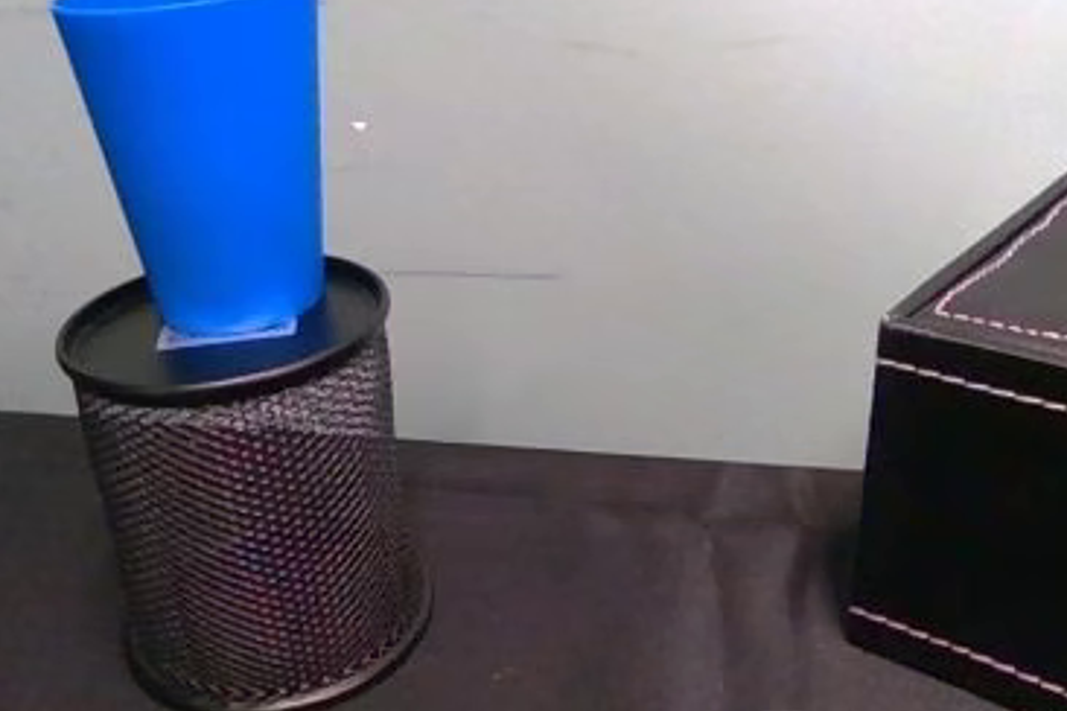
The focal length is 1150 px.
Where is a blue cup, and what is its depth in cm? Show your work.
Pixel: (193, 62)
Edges: (106, 151), (319, 147)
Apparent size = sqrt((319 - 106)^2 + (151 - 147)^2) = 213 px
Physical size: about 5.0 cm
Depth = focal length * physical size / apparent size = 1150 * 5.0 / 213 = 27.0 cm
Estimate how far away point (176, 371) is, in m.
0.269
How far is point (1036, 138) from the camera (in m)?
0.548
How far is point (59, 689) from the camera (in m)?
0.317
